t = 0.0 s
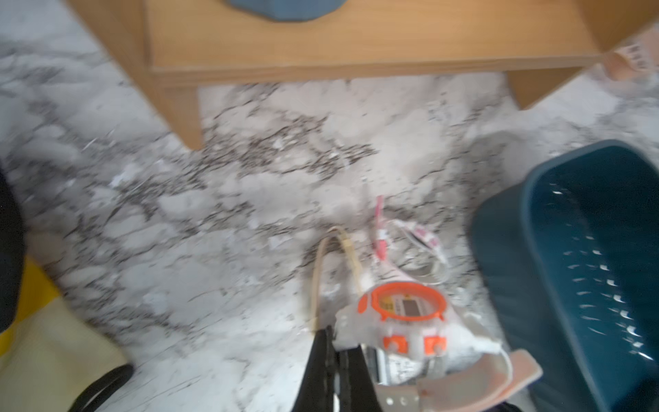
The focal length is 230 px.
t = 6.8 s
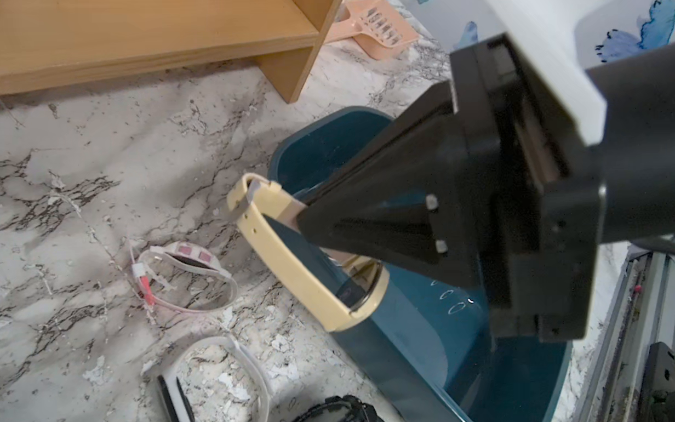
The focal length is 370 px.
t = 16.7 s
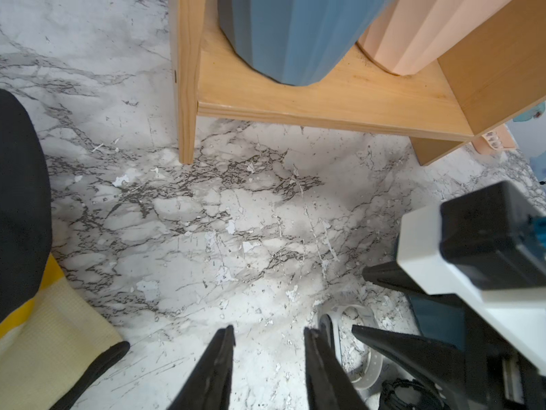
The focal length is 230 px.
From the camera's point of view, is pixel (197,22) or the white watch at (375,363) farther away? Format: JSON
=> {"result": "white watch at (375,363)"}
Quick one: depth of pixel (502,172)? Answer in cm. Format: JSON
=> {"result_cm": 45.5}
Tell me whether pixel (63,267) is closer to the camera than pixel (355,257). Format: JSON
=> {"result": true}
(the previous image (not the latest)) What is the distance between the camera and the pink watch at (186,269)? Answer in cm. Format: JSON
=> {"result_cm": 23.0}
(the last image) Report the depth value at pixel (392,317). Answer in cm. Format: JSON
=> {"result_cm": 25.1}
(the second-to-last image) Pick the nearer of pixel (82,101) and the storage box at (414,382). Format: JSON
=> {"result": "storage box at (414,382)"}
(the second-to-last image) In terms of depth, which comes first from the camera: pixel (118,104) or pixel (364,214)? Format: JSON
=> {"result": "pixel (364,214)"}
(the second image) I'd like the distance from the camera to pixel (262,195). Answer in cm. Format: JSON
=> {"result_cm": 15.0}
